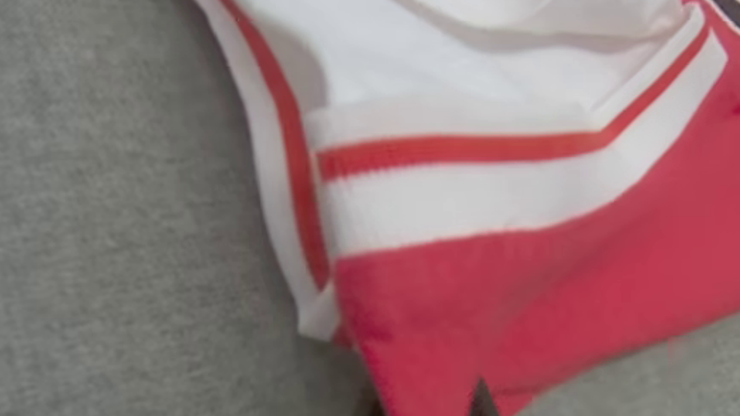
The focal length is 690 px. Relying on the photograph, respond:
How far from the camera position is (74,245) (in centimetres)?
10.6

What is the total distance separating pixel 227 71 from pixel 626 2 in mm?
92

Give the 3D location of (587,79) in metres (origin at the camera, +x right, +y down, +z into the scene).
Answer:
(0.048, -0.028, 0.156)

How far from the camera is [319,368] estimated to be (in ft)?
0.363

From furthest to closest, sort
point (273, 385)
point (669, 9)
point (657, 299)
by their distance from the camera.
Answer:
point (669, 9) → point (657, 299) → point (273, 385)

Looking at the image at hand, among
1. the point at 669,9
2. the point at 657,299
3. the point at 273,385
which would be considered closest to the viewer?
the point at 273,385

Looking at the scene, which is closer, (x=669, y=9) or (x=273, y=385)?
(x=273, y=385)

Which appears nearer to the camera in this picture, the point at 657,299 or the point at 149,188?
the point at 149,188

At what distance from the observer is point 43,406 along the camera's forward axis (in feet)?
0.299

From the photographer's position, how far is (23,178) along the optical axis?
0.109 meters

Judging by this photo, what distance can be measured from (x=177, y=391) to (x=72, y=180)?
37 millimetres

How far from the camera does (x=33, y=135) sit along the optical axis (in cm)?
11.4

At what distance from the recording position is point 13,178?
10.8cm

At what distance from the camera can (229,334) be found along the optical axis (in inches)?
4.24

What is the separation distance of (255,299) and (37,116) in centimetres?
4.4

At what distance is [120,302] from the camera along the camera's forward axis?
10.4 centimetres

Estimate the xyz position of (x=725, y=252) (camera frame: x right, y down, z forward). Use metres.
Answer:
(0.088, 0.010, 0.164)

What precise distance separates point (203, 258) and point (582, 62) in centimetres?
9.5

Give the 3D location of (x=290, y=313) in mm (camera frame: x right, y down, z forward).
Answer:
(-13, 17, 115)

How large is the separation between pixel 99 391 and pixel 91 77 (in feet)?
0.184

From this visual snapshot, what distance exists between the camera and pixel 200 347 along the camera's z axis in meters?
0.104

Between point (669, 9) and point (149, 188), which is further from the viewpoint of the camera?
point (669, 9)
